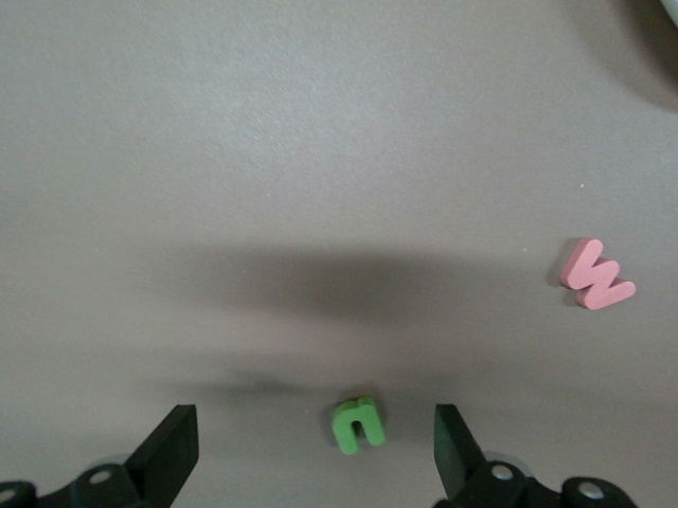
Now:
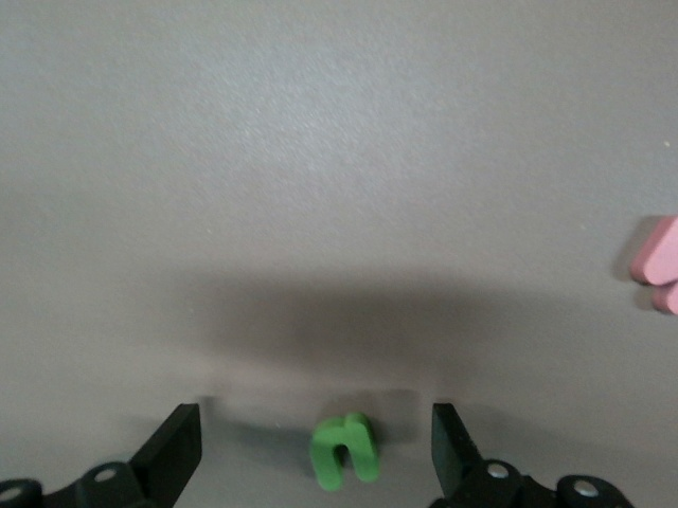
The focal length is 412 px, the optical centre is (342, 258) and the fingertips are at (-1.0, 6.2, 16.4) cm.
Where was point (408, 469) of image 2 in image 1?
[409, 437]
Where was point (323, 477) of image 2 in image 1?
[344, 445]
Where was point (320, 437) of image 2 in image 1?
[339, 416]
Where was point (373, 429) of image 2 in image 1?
[379, 408]
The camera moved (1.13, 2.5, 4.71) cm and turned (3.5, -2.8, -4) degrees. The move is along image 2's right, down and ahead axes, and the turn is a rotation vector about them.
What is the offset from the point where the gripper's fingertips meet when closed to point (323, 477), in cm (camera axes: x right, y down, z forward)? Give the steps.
In image 1: (344, 445)
Lens distortion: small
Corrected for the turn = (344, 445) rotated by (-3.5, 2.8, 4) degrees = (350, 477)
Shift in x = 350 - 323 = 27 px
Pixels from centre = 350 - 342 = 8 px
Depth = (focal length · move right - pixels from centre · move ahead) / shift = (412 · 1.13 - 8 · 4.71) / 27 = (465.56 - 37.68) / 27 = 427.88 / 27 = 15.8 cm
Right of the camera = (x - centre x) · depth / focal length = (323 - 342) · 15.8 / 412 = -0.7 cm
Down from the camera = (y - centre y) · depth / focal length = (477 - 258) · 15.8 / 412 = 8.4 cm
Offset = (right, down, depth) - fingertips = (-0.7, 8.4, 15.8) - (-1.0, 6.2, 16.4) = (0.3, 2.2, -0.6) cm
Between the fingers? no
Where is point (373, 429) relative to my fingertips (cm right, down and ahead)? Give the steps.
In image 1: (379, 408)
Lens distortion: small
Corrected for the turn = (379, 408) rotated by (-3.5, 2.8, 4) degrees = (389, 441)
Shift in x = 389 - 373 = 16 px
Pixels from centre = 389 - 342 = 47 px
Depth = (focal length · move right - pixels from centre · move ahead) / shift = (412 · 1.13 - 47 · 4.71) / 16 = (465.56 - 221.37) / 16 = 244.19 / 16 = 15.3 cm
Right of the camera = (x - centre x) · depth / focal length = (373 - 342) · 15.3 / 412 = 1.2 cm
Down from the camera = (y - centre y) · depth / focal length = (429 - 258) · 15.3 / 412 = 6.4 cm
Offset = (right, down, depth) - fingertips = (1.2, 6.4, 15.3) - (-1.0, 6.2, 16.4) = (2.2, 0.2, -1.1) cm
Between the fingers? maybe
